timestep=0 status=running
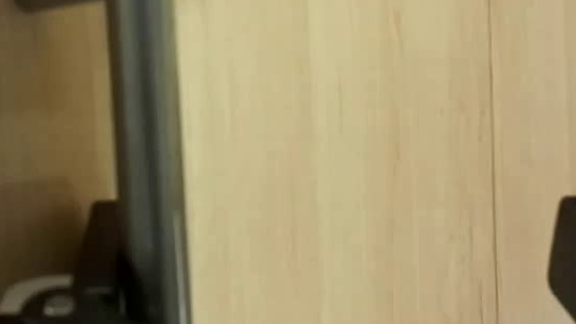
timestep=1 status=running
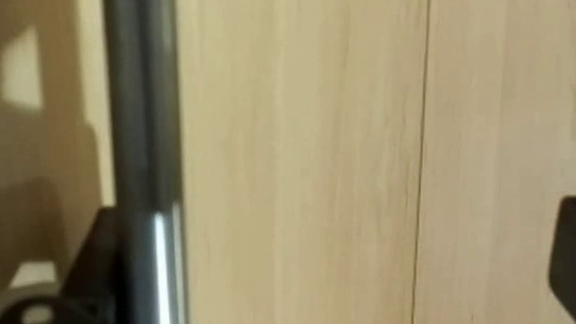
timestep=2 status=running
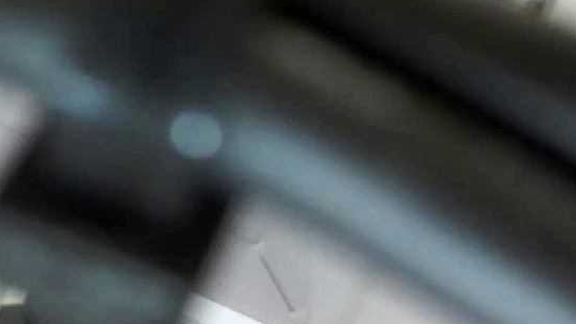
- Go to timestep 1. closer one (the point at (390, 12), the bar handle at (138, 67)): the bar handle at (138, 67)
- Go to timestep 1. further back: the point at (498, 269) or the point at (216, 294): the point at (498, 269)
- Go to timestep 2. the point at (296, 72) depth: 6.8 cm
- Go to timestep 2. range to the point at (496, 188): 6.7 cm
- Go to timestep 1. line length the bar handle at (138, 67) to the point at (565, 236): 9.4 cm
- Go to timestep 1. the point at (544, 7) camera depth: 53.6 cm
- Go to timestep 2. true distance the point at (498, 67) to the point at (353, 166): 1.5 cm
